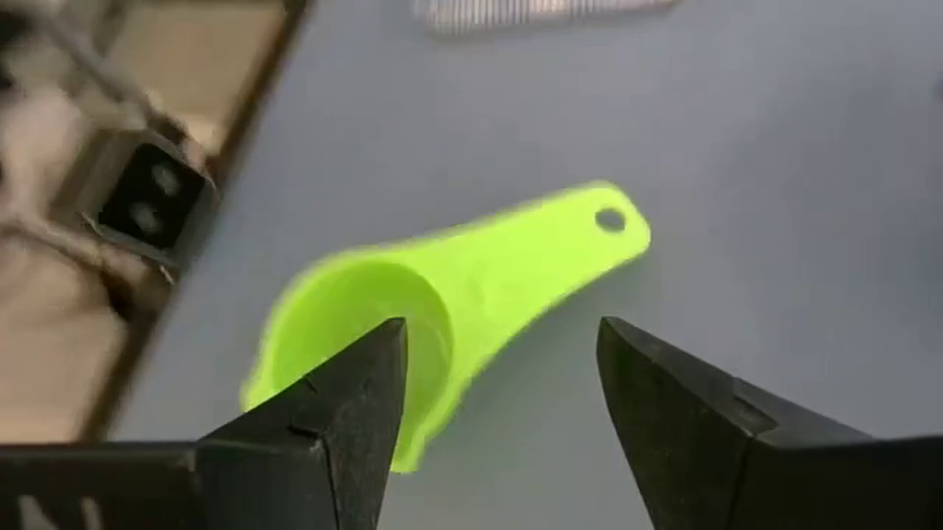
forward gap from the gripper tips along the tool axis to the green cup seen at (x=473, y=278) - 4.0 cm.
